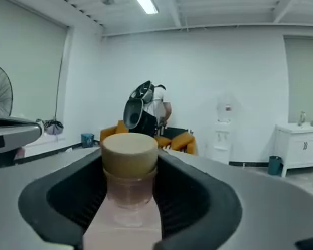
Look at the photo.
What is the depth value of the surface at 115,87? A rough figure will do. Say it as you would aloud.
three hundred forty-two centimetres
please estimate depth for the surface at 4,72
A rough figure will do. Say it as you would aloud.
one hundred ten centimetres
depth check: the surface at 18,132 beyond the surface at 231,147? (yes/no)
no
